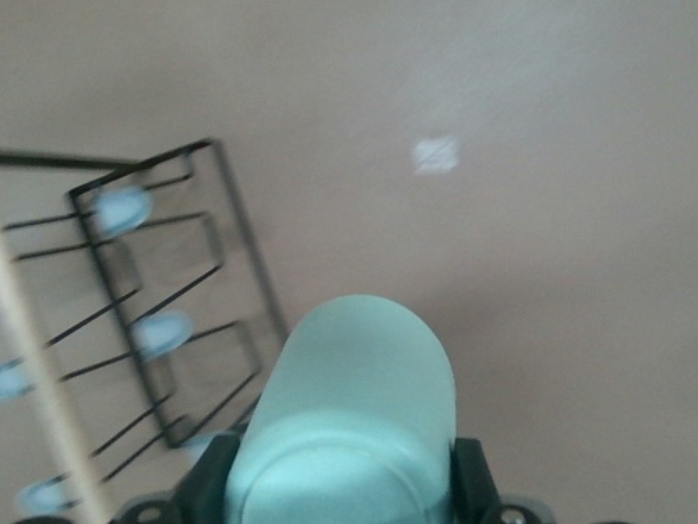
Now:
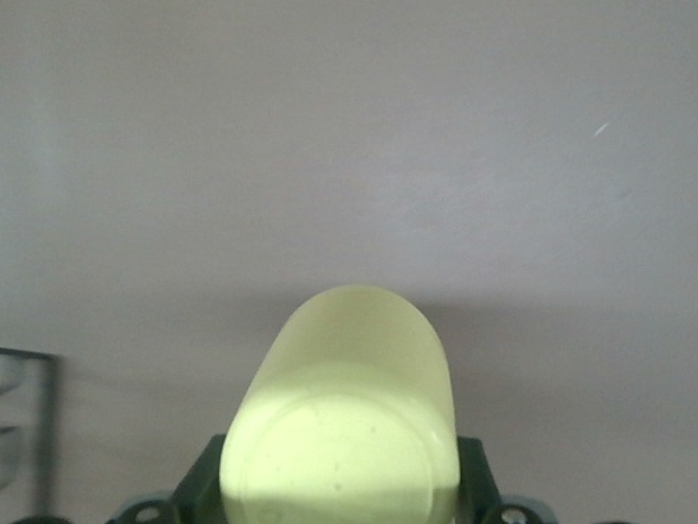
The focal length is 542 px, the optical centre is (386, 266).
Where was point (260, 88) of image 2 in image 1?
out of view
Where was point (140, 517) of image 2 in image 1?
on the gripper
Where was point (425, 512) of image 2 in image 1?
moved
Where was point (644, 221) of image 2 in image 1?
out of view
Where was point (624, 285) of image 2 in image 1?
out of view
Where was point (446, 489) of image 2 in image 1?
moved
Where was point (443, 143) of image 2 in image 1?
out of view
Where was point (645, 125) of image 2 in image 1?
out of view
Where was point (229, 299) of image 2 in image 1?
[343, 13]
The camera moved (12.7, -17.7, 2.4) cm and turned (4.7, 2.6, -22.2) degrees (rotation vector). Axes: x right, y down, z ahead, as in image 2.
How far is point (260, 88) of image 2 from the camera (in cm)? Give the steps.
Match in image 1: out of view, so can't triangulate
Depth by eye ≈ 37.2 cm
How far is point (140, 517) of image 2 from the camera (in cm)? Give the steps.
Match in image 1: it moves with the camera, so can't triangulate
Depth by eye ≈ 11.2 cm
